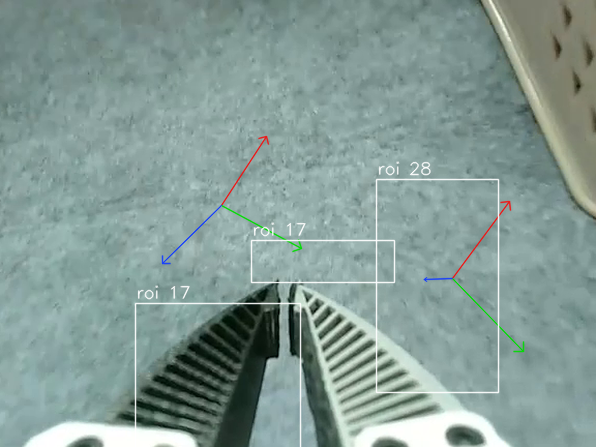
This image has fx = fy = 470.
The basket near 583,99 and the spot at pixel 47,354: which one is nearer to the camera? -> the basket near 583,99
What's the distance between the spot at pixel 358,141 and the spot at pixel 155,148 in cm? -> ~10.7cm
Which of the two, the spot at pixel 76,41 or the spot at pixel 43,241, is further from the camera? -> the spot at pixel 76,41
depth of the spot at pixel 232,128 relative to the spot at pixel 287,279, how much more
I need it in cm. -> ~3.6cm
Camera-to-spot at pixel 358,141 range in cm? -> ~21.1cm
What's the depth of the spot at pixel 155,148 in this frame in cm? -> ~24.4cm
